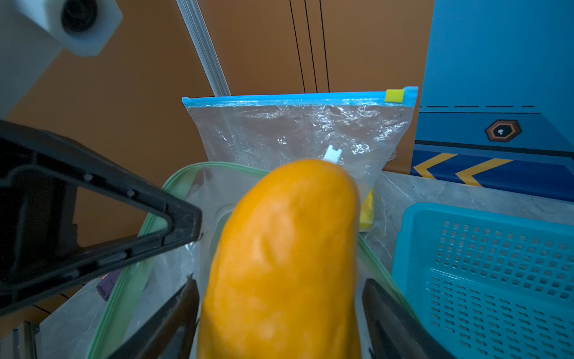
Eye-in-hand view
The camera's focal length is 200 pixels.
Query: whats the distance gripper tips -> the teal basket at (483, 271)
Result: 36.1 cm
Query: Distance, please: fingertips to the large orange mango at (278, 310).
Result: 2.4 cm
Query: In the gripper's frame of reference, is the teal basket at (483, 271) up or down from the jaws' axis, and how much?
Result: down 15.8 cm
